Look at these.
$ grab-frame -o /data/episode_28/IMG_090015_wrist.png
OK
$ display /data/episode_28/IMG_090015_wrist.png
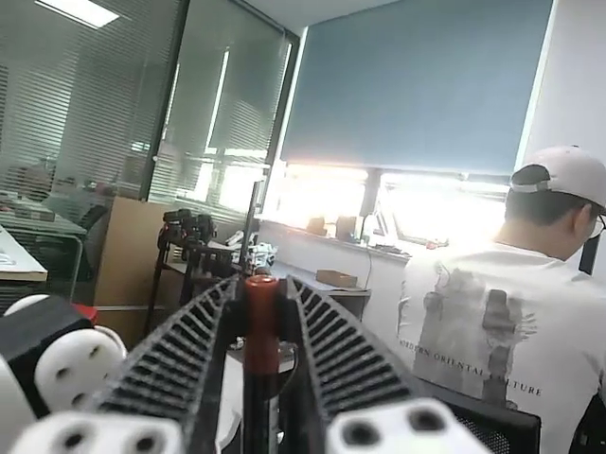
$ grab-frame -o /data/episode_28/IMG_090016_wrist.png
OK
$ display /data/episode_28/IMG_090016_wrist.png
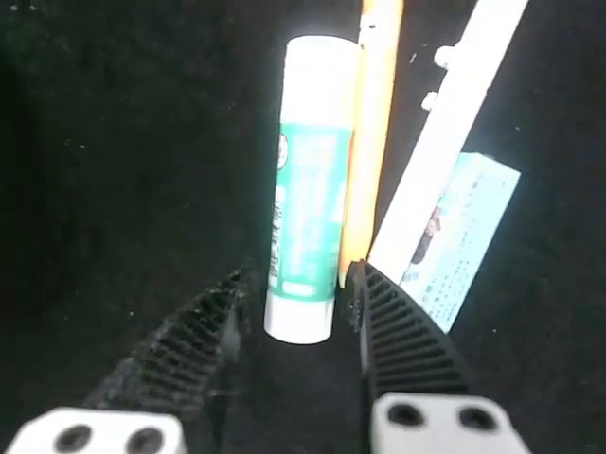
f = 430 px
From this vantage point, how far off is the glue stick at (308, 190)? Looks like 0.12 m.
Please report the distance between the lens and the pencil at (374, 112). Around 0.12 m.
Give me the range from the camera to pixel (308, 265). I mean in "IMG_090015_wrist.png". Approximately 2.52 m.
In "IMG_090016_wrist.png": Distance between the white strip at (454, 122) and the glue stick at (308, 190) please roughly 0.04 m
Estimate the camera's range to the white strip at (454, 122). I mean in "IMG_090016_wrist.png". Roughly 0.12 m.
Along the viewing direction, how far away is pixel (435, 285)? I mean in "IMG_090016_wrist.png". 0.13 m from the camera.
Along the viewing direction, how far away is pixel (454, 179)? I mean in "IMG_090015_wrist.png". It's 2.07 m away.
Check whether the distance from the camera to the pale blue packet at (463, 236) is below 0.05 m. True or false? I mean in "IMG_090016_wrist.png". False
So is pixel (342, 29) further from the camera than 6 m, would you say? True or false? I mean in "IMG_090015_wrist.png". False
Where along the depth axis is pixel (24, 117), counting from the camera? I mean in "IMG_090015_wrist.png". 2.24 m from the camera.
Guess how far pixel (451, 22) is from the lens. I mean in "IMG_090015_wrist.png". I'd say 2.23 m.
